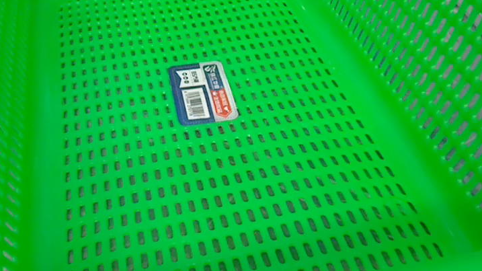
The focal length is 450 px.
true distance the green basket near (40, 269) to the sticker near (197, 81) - 14.5 cm
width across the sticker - 3.6 cm
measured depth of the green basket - 20.3 cm
